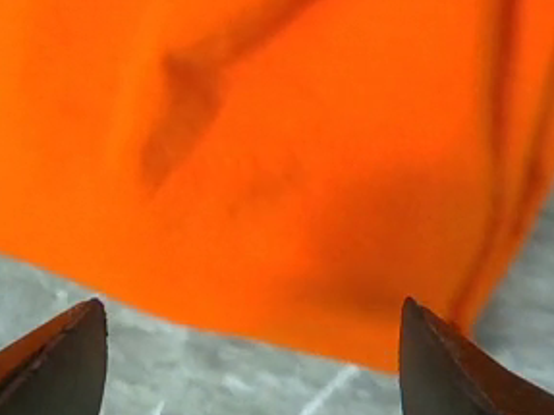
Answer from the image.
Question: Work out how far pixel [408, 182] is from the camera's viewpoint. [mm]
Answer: 174 mm

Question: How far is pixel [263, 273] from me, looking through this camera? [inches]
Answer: 7.5 in

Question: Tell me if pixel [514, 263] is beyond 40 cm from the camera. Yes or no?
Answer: no

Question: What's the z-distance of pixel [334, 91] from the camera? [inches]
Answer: 6.8 in

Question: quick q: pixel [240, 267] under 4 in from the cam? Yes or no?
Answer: no

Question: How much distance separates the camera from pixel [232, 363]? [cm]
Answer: 24.6 cm

